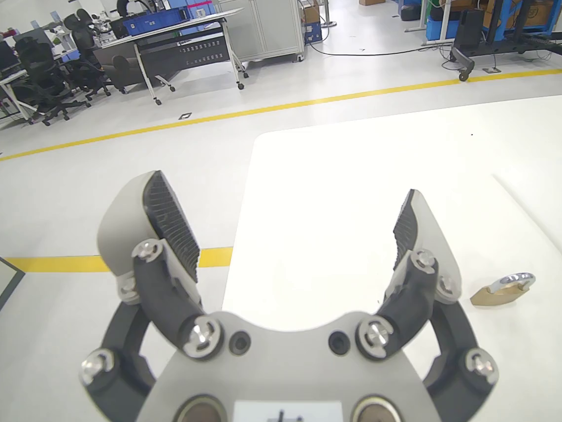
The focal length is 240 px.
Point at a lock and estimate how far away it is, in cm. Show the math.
Location: (500, 291)
Endpoints: (472, 305), (535, 277)
Size in the image = √((535 − 472)² + (305 − 277)²) = 69 px
Actual size ≈ 6.6 cm
Depth = focal length × actual size / size in the image = 240 × 6.6 / 69 = 23.0 cm
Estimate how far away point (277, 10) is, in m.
2.795
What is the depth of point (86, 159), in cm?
217.3
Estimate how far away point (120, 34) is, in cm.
296.4
